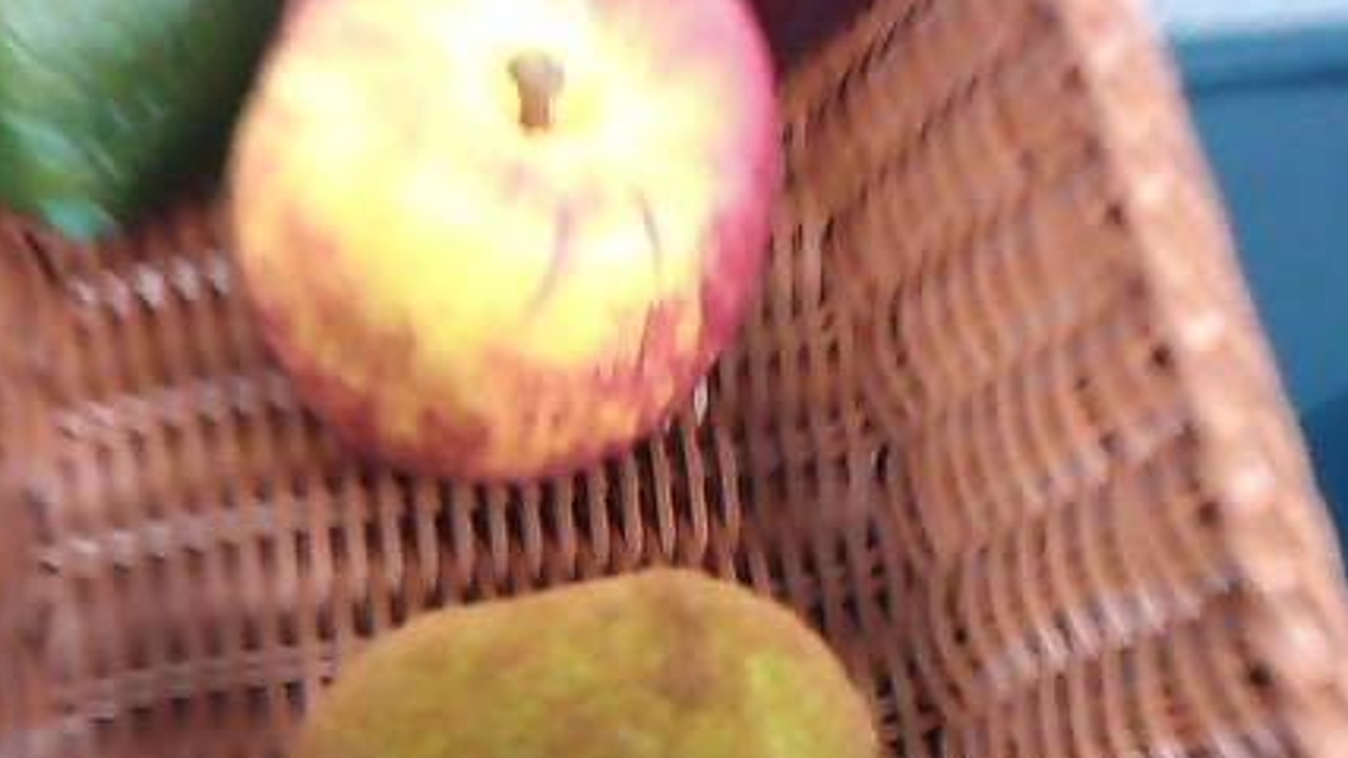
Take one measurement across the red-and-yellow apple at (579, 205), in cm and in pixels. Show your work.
Actual span ≈ 6.4 cm
Endpoints: (264, 70), (754, 280)
Span in the image = √((754 − 264)² + (280 − 70)²) = 533 px
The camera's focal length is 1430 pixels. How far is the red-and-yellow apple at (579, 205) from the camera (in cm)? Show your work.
Depth = focal length × actual span ÷ span in the image = 1430 × 6.4 ÷ 533 = 17.2 cm
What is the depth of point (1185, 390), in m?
0.176
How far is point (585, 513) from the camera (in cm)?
22.1
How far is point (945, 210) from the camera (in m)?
0.214
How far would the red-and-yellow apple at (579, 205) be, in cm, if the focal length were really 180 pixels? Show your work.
Depth = focal length × actual span ÷ span in the image = 180 × 6.4 ÷ 533 = 2.2 cm
